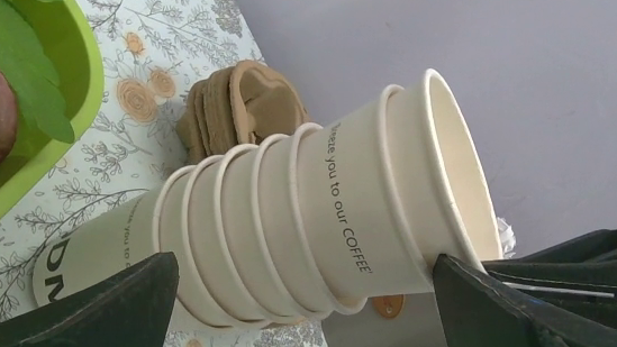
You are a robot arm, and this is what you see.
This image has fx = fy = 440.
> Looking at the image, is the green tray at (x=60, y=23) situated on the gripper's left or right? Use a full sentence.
Horizontally, the green tray at (x=60, y=23) is offset from the gripper to the left.
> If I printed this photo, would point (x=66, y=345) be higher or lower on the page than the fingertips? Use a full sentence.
In the photo, point (x=66, y=345) appears lower than the fingertips.
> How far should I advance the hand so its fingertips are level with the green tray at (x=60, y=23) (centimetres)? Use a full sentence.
Along the tool axis, the green tray at (x=60, y=23) sits beyond the tool tip by 15 centimetres.
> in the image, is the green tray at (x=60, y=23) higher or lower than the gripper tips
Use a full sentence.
In the image, the green tray at (x=60, y=23) appears higher than the gripper tips.
